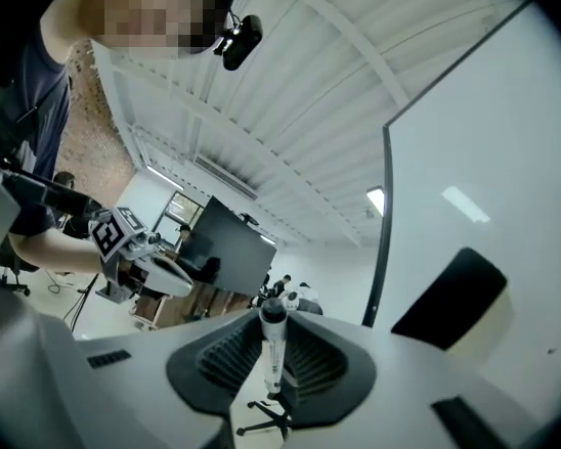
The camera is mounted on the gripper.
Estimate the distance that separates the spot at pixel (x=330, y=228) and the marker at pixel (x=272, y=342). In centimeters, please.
387.9cm
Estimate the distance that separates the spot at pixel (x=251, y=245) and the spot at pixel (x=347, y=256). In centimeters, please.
283.5cm
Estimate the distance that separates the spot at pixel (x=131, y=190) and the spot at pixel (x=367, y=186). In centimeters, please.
576.7cm
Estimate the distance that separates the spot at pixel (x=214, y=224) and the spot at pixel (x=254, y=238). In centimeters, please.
56.7cm
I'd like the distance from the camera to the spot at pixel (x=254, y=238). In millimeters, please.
1759mm
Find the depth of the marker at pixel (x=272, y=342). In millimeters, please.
90mm
